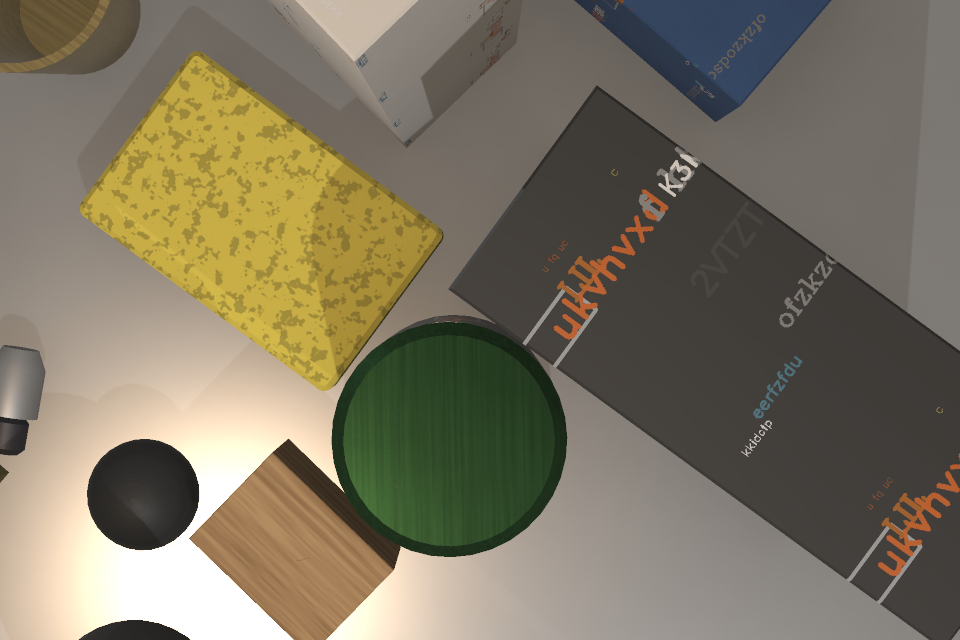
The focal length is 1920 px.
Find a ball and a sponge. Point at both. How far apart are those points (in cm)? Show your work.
Ball: pixel (143, 494), depth ≈ 66.9 cm
Sponge: pixel (261, 221), depth ≈ 68.2 cm
Gap in the image plane ≈ 10.4 cm
Depth gap = 68.2 - 66.9 = 1.3 cm
Straight-line distance = √(gap in the image plane² + depth gap²) = √(10.4² + 1.3²) = 10.5 cm
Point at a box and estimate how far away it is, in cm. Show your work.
Pixel: (738, 353)
Edges: (695, 469), (844, 266)
Apparent size = √((844 - 695)² + (469 - 266)²) = 252 px
True size ≈ 6.4 cm
Distance from the camera = focal length · true size / apparent size = 1920 · 6.4 / 252 = 48.8 cm
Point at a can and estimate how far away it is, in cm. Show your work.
Pixel: (449, 437)
Edges: (354, 508), (544, 370)
Apparent size = √((544 - 354)² + (508 - 370)²) = 235 px
True size ≈ 7.4 cm
Distance from the camera = focal length · true size / apparent size = 1920 · 7.4 / 235 = 60.5 cm
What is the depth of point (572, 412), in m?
0.708
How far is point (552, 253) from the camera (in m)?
0.484
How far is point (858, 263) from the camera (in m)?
0.707
